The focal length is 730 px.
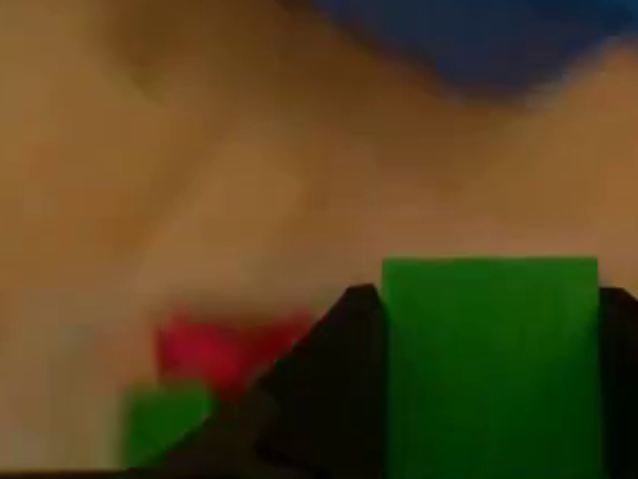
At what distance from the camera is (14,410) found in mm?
344

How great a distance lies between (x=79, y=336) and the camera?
1.132ft

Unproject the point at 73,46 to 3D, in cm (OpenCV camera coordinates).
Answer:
(-11.3, -9.0, 35.2)

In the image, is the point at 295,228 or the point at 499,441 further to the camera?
the point at 295,228

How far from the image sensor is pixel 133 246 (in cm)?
34.7

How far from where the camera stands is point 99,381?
0.344 meters

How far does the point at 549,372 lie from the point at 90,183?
0.956 feet

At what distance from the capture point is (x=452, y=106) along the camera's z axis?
0.352 m

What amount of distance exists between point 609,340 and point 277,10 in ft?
0.975

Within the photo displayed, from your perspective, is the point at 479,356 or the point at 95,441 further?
the point at 95,441

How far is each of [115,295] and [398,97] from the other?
16.0cm

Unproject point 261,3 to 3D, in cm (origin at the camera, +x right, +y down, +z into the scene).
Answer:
(-2.7, -11.4, 35.3)

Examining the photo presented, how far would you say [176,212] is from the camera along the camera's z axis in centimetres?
34.8

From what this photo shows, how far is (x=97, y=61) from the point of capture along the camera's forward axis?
1.152ft

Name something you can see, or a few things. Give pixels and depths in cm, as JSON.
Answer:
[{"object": "green block", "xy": [488, 356], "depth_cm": 9.4}]

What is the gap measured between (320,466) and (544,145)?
31.7cm

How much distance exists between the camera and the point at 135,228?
34.8 cm
